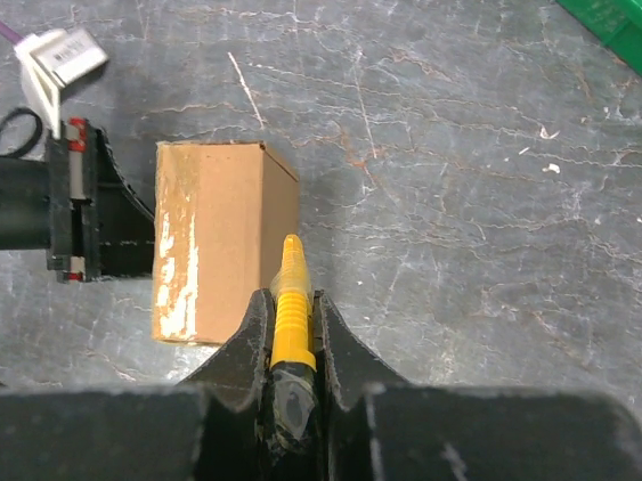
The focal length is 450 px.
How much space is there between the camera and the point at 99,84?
0.365 meters

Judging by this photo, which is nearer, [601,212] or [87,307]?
[601,212]

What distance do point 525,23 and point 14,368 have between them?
48.6cm

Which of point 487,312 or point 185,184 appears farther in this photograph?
point 487,312

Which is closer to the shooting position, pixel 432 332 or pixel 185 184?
pixel 185 184

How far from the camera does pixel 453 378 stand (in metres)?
0.316

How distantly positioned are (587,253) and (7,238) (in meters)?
0.370

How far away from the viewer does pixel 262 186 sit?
0.239 m

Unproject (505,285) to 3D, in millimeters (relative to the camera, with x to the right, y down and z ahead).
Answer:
(128, 31, 314)

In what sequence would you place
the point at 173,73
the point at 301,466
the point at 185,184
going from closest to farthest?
1. the point at 301,466
2. the point at 185,184
3. the point at 173,73

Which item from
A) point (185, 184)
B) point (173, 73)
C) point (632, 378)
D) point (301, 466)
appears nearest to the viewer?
point (301, 466)

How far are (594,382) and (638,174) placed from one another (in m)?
0.143

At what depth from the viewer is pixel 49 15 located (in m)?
0.375

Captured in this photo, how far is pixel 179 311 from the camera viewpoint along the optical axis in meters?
0.238

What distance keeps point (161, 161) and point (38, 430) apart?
0.761 ft

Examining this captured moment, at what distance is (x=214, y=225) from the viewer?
238mm

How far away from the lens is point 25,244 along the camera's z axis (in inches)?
10.24

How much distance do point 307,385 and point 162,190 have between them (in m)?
0.188

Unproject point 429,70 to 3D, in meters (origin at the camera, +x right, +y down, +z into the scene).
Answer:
(0.078, -0.124, 0.328)

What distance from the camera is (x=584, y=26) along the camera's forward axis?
0.315 meters

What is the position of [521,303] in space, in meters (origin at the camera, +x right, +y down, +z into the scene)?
(0.139, 0.044, 0.312)

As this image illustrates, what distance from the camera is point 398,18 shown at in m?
0.333

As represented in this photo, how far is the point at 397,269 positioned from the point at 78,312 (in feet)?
0.858
